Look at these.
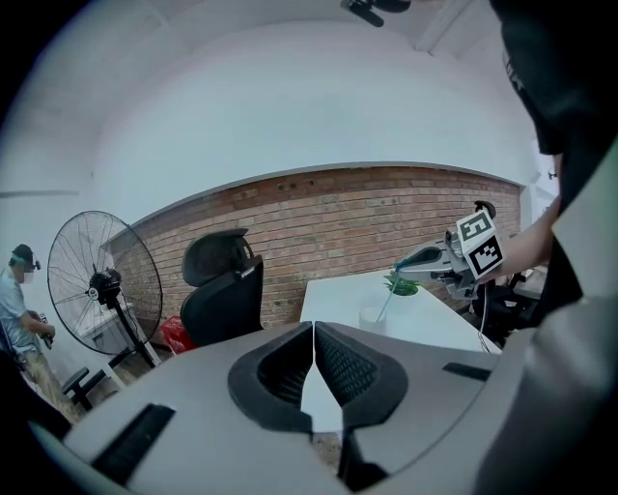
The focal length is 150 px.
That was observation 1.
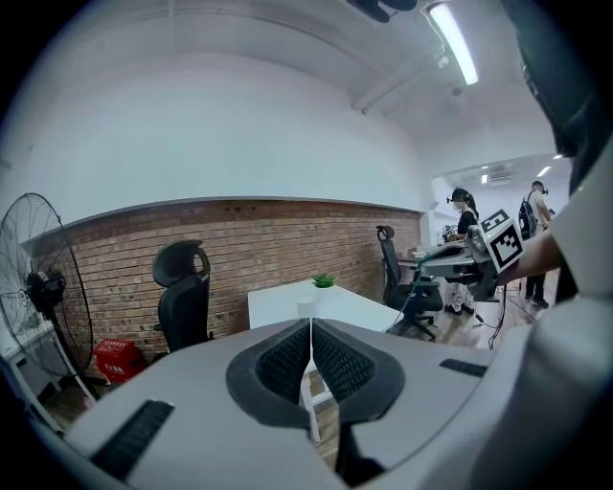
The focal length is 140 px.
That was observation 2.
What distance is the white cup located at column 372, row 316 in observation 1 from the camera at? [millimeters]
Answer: 393 mm
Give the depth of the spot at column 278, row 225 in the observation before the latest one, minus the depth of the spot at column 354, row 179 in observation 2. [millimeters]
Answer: -461 mm
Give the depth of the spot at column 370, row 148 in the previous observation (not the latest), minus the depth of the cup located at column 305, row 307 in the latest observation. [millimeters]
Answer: 107 mm
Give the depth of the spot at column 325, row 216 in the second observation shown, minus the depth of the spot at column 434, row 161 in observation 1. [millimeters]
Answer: 649 mm
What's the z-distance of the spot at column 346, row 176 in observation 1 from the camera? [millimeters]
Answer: 849 mm
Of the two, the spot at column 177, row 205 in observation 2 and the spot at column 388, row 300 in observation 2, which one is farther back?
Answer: the spot at column 388, row 300 in observation 2
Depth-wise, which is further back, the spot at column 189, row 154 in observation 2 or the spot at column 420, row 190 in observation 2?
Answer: the spot at column 420, row 190 in observation 2
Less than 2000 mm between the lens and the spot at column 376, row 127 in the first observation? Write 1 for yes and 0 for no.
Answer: 1
